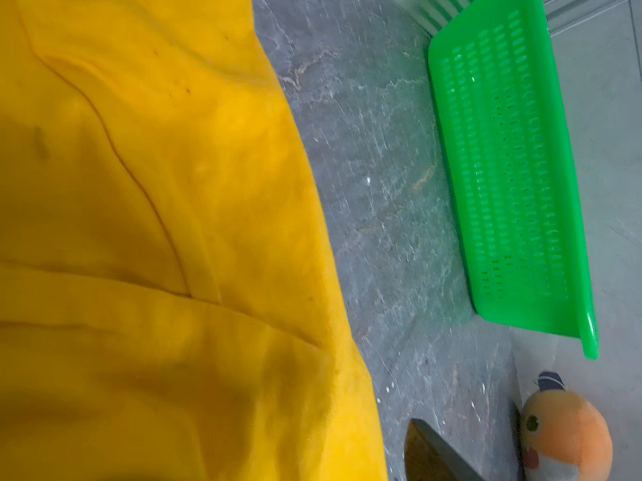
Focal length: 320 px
Determine the displacement, expressed in the gripper frame, that brings the fingertips to the cloth located at (56, 115). (Unit: centimeters) Format: JSON Count right and up and forward as positive.
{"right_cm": -6.2, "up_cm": 8.3, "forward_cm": 3.4}
